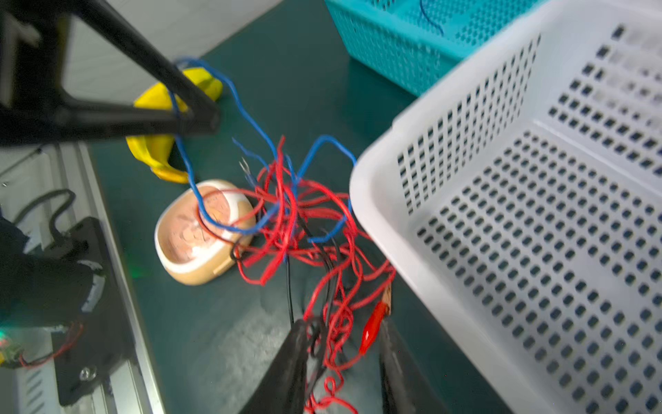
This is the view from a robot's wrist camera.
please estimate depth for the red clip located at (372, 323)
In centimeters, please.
Approx. 20.9 cm
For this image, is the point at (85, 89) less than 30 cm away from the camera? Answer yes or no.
No
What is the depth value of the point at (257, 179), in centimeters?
Approx. 29.9 cm
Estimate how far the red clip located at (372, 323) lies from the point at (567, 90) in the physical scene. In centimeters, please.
Approx. 27.7 cm
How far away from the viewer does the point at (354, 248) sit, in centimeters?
Approx. 24.0 cm
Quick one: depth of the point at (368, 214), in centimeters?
Approx. 14.7 cm
